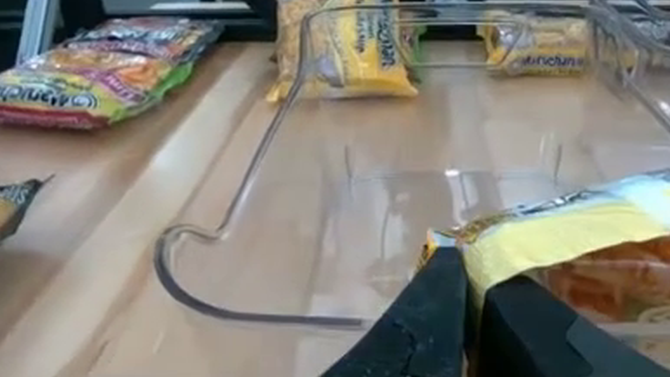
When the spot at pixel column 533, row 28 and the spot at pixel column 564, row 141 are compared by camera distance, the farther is the spot at pixel column 533, row 28.
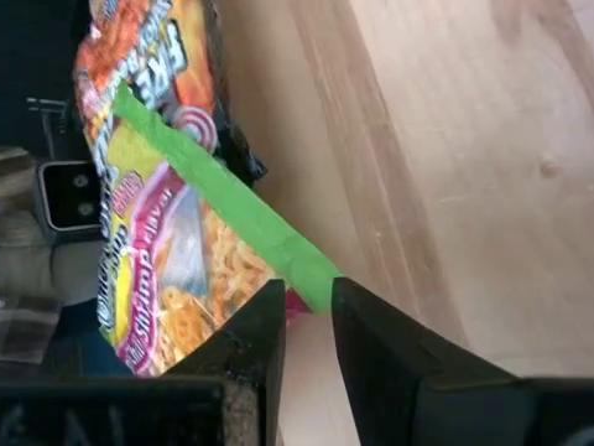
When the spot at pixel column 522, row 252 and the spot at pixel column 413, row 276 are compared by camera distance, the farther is the spot at pixel column 413, row 276.
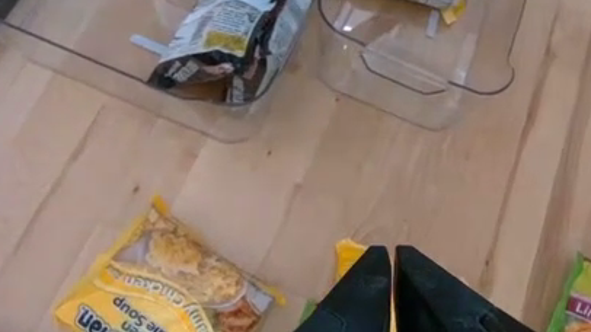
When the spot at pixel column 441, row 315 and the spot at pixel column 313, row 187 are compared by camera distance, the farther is the spot at pixel column 313, row 187.
